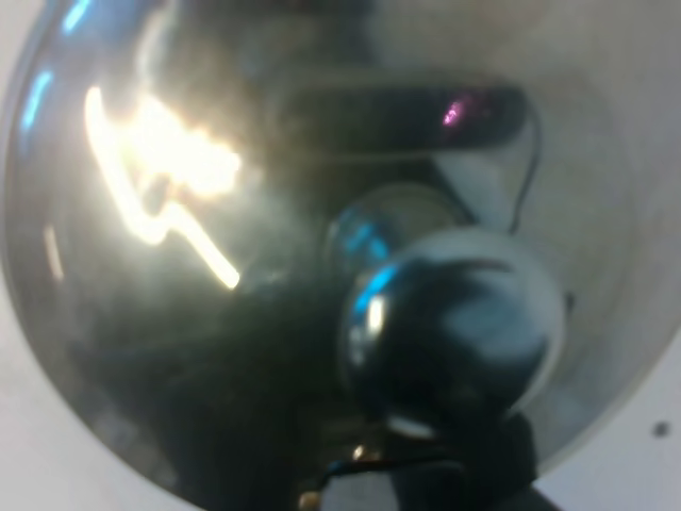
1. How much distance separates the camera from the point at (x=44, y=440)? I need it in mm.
Depth: 259 mm.
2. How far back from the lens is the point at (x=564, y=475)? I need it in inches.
It's about 11.8 in away.
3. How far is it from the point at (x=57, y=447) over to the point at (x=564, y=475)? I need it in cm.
About 21.9 cm.
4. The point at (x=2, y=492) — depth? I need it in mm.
Approximately 258 mm.
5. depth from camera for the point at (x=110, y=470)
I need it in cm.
It's roughly 26.5 cm from the lens.
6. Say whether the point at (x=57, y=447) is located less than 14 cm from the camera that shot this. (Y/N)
N
